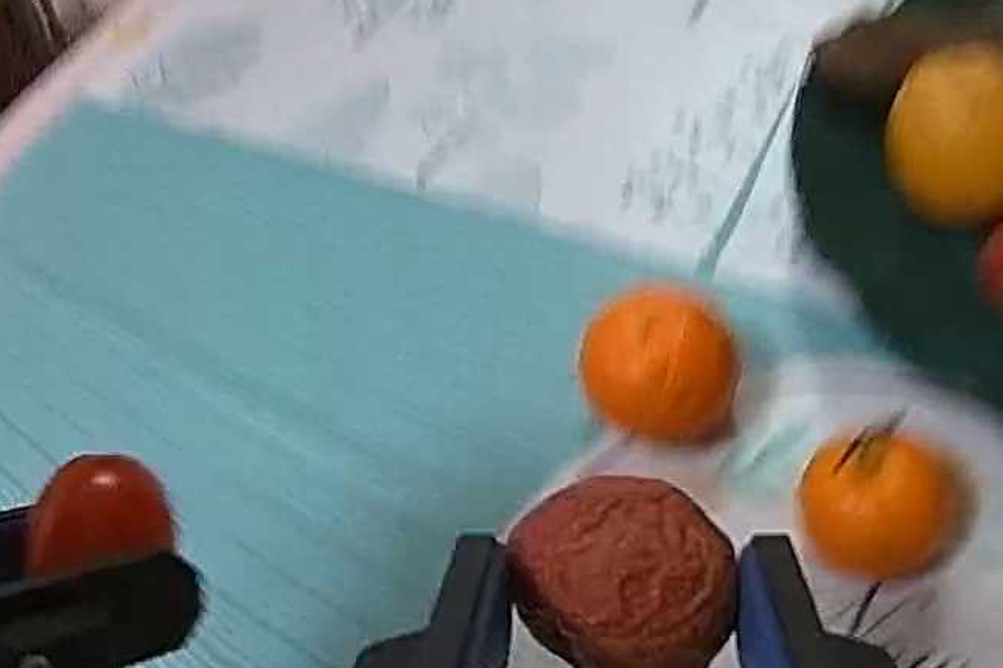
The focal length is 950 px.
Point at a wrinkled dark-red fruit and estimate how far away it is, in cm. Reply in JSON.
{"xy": [622, 609], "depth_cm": 10.8}
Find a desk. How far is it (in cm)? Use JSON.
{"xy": [246, 303], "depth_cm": 34.2}
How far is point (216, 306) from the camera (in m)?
0.344
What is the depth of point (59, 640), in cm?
11.0
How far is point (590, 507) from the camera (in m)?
0.117
